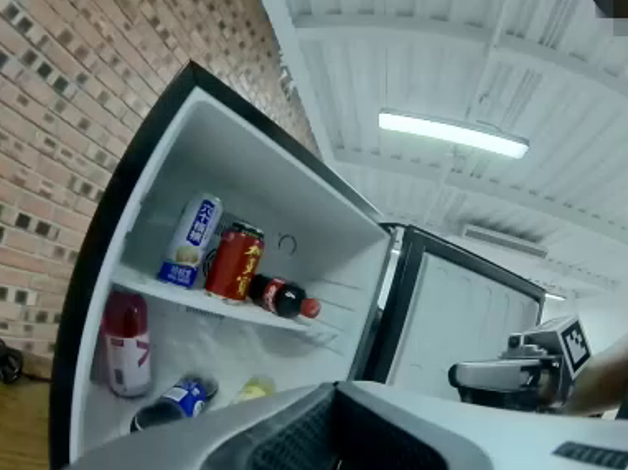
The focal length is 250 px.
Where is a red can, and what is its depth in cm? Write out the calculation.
Location: (233, 263)
Edge pixels: (215, 254), (256, 267)
Size in the image = sqrt((256 - 215)^2 + (267 - 254)^2) = 43 px
Actual size: about 6.8 cm
Depth = focal length * actual size / size in the image = 250 * 6.8 / 43 = 39.5 cm
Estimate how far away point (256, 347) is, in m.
0.554
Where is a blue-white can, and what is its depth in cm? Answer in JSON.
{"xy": [193, 239], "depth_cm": 32.2}
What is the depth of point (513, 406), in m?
0.235
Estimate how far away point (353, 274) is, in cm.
47.9
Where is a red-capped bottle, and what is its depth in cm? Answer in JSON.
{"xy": [127, 338], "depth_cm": 29.1}
